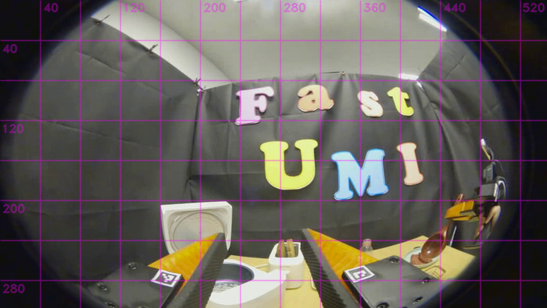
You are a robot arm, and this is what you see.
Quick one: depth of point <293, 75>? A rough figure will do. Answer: It's 1.24 metres away.
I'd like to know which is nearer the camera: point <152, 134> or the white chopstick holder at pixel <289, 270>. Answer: It's the white chopstick holder at pixel <289, 270>.
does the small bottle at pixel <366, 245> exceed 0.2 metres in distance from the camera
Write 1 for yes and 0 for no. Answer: 1
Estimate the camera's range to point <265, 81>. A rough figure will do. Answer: 1.28 metres from the camera.
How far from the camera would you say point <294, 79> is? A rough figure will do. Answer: It's about 1.22 metres away.
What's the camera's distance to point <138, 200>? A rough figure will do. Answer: The camera is 0.64 metres from point <138, 200>.
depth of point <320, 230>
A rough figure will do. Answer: Its depth is about 0.84 metres.
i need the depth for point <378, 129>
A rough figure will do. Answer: Point <378, 129> sits about 0.91 metres away.
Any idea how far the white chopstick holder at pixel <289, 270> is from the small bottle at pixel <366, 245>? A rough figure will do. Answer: Estimated: 0.28 metres.
